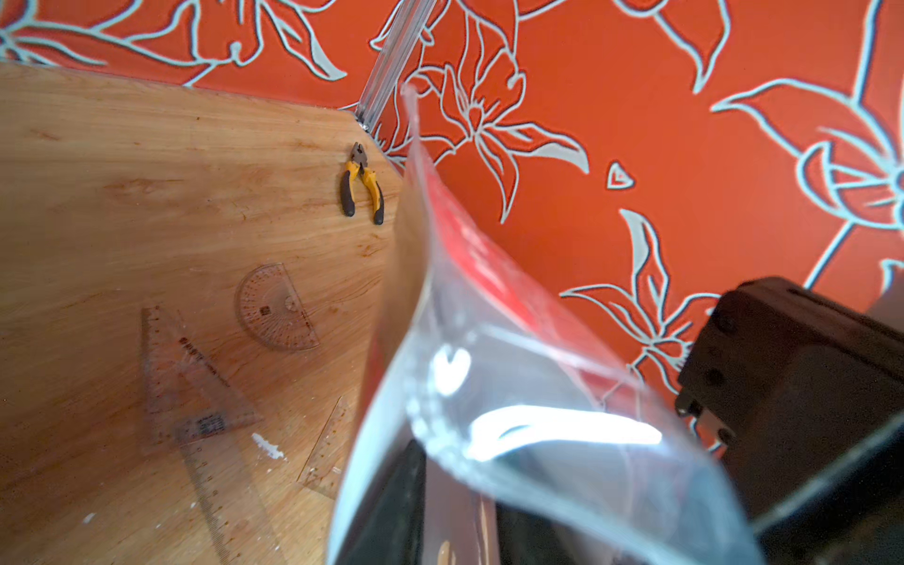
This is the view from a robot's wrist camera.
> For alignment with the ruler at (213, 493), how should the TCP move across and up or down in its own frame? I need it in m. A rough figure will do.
0.17 m left, 0.13 m down
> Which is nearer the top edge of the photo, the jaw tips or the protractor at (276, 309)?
the protractor at (276, 309)
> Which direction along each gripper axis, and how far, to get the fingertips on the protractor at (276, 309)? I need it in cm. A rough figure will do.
18 cm left, 8 cm down, 20 cm forward
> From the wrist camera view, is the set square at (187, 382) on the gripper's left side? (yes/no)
yes
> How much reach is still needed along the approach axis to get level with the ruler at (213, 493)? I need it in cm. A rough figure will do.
7 cm
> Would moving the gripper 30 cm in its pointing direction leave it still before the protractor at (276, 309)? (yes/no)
no
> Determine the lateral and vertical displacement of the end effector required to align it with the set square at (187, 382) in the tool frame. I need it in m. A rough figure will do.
0.21 m left, 0.09 m down
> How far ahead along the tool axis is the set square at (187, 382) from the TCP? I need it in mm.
118 mm
